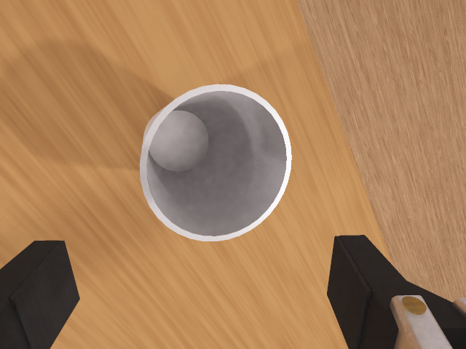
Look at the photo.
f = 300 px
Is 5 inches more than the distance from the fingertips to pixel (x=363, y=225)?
no

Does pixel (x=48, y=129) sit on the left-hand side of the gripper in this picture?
yes

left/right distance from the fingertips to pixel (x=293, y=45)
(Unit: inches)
About 2.6 inches to the right, I think.

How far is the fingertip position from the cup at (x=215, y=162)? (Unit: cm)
14.6 centimetres in a straight line.

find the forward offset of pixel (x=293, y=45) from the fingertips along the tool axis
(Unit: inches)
Looks like 8.4 inches.

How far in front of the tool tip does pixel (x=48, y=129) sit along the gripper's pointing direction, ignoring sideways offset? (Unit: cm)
I'd say 13.2 centimetres.

